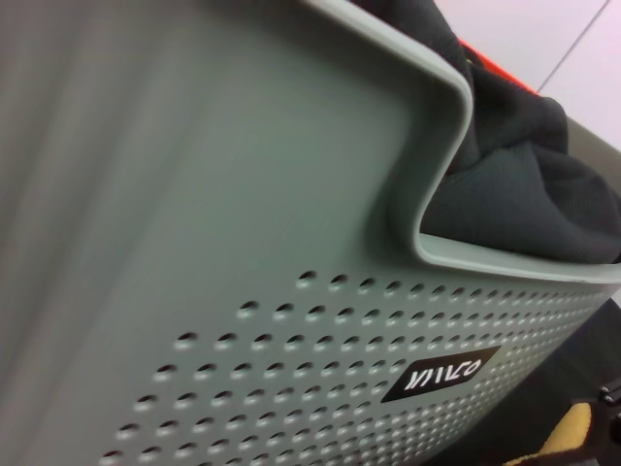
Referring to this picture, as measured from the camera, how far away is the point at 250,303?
122 mm

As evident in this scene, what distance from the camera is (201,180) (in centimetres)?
9.6

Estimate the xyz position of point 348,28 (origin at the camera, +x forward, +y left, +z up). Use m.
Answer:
(0.083, -0.006, 0.029)

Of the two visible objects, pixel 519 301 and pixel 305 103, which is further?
pixel 519 301

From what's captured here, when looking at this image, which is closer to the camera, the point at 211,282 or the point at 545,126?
the point at 211,282

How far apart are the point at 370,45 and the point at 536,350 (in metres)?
0.218

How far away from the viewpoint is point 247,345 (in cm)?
13.1

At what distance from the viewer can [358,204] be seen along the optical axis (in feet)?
0.388

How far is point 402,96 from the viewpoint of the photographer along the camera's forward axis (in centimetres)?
10.2

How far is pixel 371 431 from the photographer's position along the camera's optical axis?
0.203 metres

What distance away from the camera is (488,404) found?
28.6cm

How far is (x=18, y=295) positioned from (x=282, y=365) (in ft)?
0.217

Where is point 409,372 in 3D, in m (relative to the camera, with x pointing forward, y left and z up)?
(0.188, -0.034, -0.043)

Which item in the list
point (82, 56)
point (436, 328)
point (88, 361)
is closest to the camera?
point (82, 56)

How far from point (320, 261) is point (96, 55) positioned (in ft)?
0.207

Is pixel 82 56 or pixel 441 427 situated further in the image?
pixel 441 427

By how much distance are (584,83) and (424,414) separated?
1.640ft

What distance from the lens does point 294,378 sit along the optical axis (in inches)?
5.94

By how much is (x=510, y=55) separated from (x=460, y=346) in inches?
18.86

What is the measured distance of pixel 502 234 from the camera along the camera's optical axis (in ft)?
0.518

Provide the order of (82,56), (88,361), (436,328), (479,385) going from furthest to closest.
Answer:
(479,385) > (436,328) > (88,361) > (82,56)

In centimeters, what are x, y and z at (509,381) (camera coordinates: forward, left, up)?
(28.1, -9.7, -6.9)

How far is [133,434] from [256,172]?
0.069 meters
